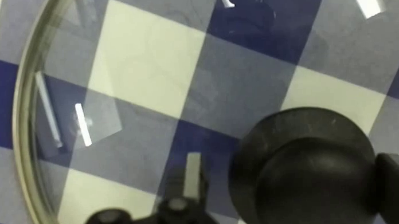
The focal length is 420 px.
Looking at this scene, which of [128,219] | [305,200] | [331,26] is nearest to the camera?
[128,219]

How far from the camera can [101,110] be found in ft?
0.643

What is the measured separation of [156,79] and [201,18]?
0.110ft

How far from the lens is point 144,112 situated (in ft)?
0.643

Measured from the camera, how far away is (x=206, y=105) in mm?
195

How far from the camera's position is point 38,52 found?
0.189m

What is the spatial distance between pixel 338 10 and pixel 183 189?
10.7 cm

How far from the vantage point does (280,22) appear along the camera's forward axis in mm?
185

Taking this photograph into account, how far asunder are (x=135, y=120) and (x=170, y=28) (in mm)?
46

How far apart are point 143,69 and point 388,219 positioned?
118 millimetres

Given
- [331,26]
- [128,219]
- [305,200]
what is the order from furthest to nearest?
[331,26] > [305,200] > [128,219]

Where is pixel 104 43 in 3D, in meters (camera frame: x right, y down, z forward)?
(-0.042, -0.030, 0.188)

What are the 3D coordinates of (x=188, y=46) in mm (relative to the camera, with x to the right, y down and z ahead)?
(-5, -29, 188)

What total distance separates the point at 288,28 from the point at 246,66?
0.025 metres

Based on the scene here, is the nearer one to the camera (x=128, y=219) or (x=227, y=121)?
(x=128, y=219)

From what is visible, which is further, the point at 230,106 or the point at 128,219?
the point at 230,106

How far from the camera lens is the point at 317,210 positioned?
15.6 cm

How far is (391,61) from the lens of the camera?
18.8 centimetres

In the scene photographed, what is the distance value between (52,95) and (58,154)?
29 mm

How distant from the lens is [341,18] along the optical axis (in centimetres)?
18.4

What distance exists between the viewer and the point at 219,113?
0.196 meters

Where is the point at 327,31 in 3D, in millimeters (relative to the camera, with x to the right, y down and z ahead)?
(56, -36, 185)

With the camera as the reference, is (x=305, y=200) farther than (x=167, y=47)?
No
